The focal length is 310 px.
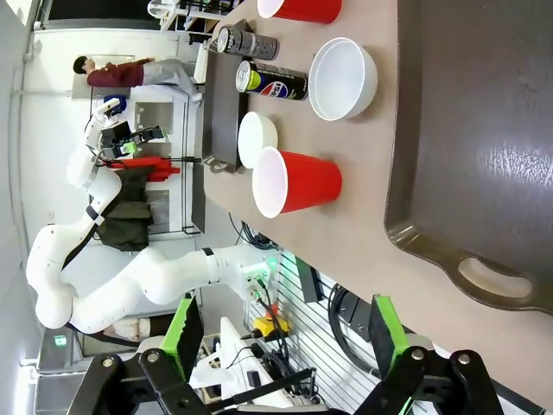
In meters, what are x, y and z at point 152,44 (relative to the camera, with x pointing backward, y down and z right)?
(-3.844, -2.457, -1.814)

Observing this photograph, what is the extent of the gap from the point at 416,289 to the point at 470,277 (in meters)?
0.084

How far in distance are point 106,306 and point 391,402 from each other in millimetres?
909

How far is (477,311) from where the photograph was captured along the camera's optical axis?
276 millimetres

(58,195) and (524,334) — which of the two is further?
(58,195)

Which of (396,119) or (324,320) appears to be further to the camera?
(324,320)

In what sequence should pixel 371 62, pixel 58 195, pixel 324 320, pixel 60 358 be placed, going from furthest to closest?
pixel 58 195, pixel 60 358, pixel 324 320, pixel 371 62

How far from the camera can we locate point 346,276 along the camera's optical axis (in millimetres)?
461

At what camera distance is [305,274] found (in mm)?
786

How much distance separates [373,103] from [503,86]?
7.28 inches

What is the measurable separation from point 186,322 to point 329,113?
0.360m

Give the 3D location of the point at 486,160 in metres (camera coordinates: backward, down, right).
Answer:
(-0.258, -0.053, 0.207)

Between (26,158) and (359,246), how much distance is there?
4.787 metres

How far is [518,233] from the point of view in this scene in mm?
233

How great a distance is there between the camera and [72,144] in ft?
12.101

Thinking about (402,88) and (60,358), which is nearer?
(402,88)

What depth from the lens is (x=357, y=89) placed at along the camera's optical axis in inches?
16.10

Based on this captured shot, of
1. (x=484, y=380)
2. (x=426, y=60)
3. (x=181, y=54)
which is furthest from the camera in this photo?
(x=181, y=54)

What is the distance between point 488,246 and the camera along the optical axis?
0.264 metres

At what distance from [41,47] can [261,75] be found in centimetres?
478.8

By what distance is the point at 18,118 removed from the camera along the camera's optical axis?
124.03 inches

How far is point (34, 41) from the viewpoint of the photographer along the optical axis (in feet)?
9.852

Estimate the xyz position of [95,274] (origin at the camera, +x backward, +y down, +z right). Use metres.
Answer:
(-4.330, 0.963, -2.883)
